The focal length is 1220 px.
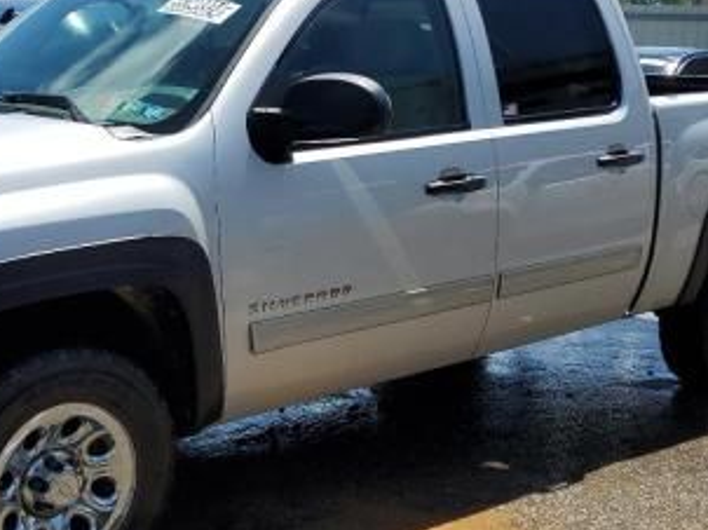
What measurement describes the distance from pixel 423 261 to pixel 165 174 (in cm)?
112

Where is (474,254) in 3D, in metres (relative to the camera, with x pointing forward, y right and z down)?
(4.52, 0.43, -0.04)

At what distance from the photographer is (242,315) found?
3796 mm

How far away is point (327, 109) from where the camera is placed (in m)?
3.74

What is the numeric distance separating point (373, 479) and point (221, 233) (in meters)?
1.64

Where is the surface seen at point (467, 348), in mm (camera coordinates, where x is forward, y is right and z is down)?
(4741, 430, 320)

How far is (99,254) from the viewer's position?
3.36 metres

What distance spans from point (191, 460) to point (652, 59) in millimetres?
9039

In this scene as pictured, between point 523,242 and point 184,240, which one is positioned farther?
point 523,242

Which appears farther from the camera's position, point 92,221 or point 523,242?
point 523,242

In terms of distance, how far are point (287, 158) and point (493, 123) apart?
107 cm

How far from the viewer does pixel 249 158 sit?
3780 mm

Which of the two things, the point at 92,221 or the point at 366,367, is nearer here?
the point at 92,221

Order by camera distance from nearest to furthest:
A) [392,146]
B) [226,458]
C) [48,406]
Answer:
[48,406] → [392,146] → [226,458]

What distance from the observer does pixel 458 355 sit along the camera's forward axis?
4.74 meters

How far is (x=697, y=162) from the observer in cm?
551

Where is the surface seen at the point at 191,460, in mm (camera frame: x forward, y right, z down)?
(5077, -683, 822)

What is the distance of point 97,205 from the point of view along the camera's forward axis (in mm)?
3390

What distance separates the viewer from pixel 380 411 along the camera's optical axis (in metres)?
5.84

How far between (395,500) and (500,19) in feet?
6.17

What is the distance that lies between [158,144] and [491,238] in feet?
4.80

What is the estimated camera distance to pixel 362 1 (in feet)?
14.1

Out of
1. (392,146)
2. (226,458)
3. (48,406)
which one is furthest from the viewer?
(226,458)
